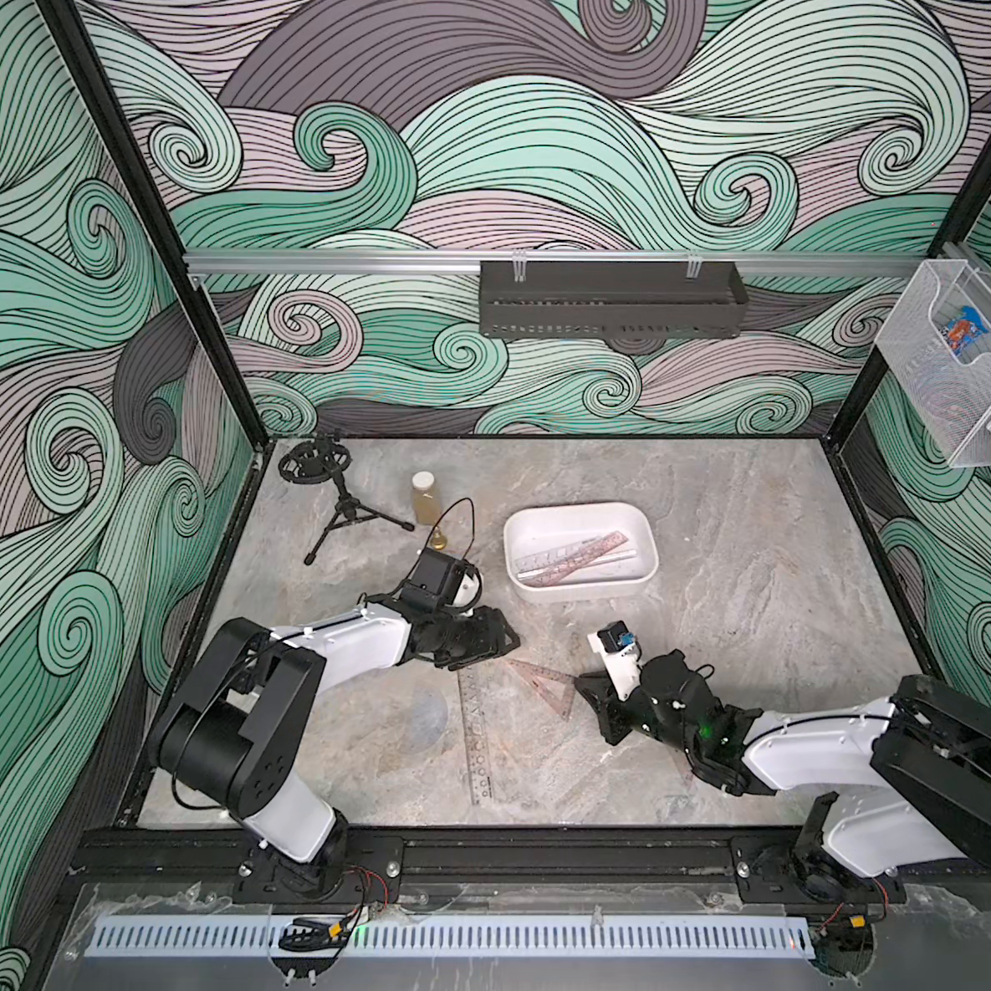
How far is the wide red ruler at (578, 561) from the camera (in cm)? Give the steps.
True span: about 20.2 cm
Edges: (527, 584), (629, 538)
Span in pixels = sqrt((629 - 527)^2 + (584 - 538)^2) = 112 px
Focal length: about 610 px
Depth = focal length * true span / span in pixels = 610 * 20.2 / 112 = 110.0 cm
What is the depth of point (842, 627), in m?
0.979
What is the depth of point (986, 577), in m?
0.889
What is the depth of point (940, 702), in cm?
48.1
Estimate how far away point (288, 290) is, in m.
1.032
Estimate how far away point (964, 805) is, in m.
0.430
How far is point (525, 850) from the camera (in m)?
0.781
